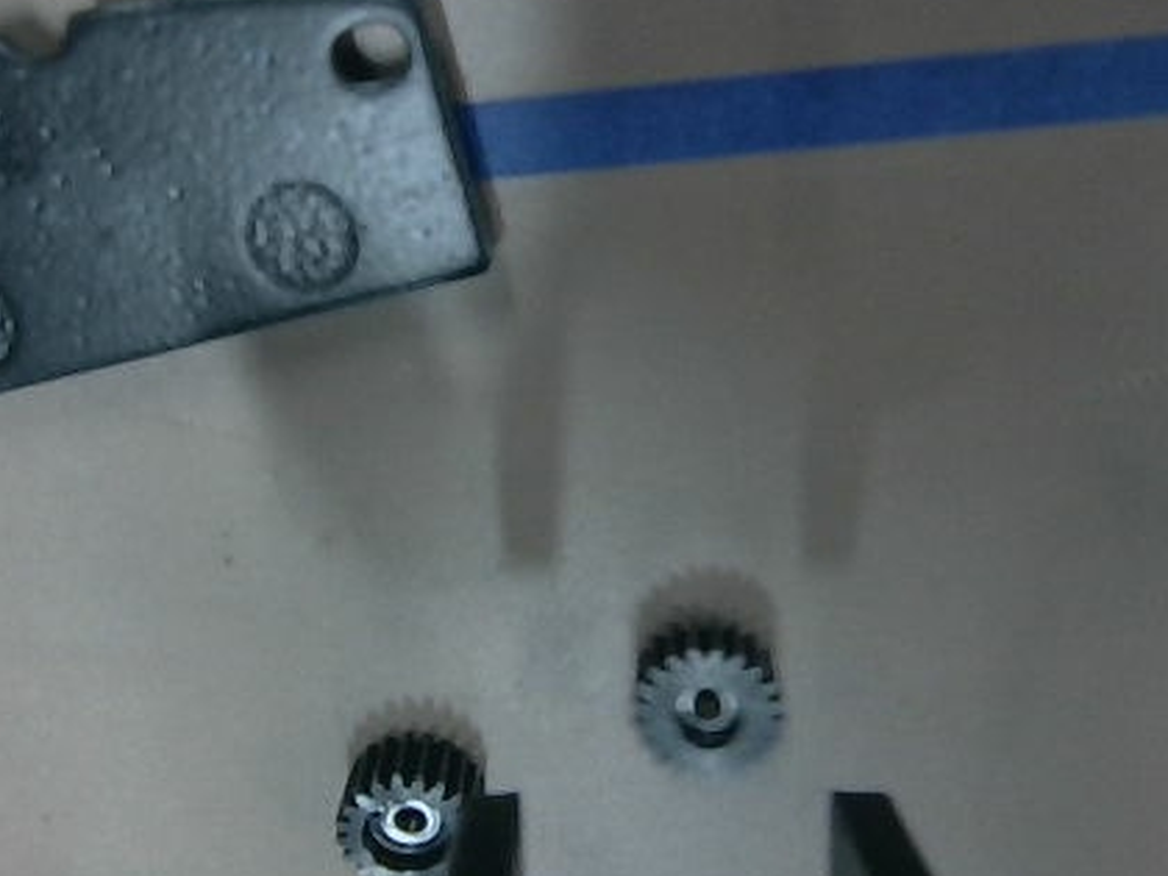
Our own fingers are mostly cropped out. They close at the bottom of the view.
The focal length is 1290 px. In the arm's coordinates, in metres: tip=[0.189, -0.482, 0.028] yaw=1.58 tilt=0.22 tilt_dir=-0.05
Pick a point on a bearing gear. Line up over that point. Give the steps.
Bearing gear: pixel (410, 785)
Where the gripper would land: (661, 717)
Gap right in the image: about -0.037 m
Gap up in the image: about -0.008 m
Image right, in the arm's axes = (cos(yaw), sin(yaw)) = (cos(1.58), sin(1.58)) = (-0.009, 1.000)
Image up, in the arm's axes = (-sin(yaw), cos(yaw)) = (-1.000, -0.009)
Move = gap right * image right + gap up * image up = -0.037 * (-0.009, 1.000) + (-0.008) * (-1.000, -0.009) = (0.008, -0.037) m
Goal = tip + move = (0.189, -0.482) + (0.008, -0.037) = (0.197, -0.519) m
Distance to move = sqrt(0.008^2 + (-0.037)^2) = 0.038 m
Already lined up (within 0.02 m)? 0.038 >= 0.02, so no
